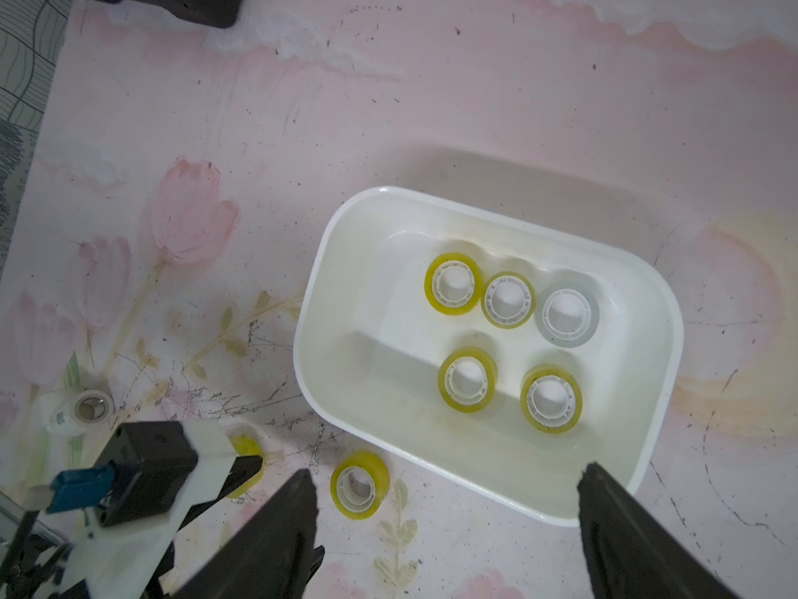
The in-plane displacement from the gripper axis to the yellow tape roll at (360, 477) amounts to 3 in left and 7 in down.
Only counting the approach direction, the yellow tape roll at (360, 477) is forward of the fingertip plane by 6 in.
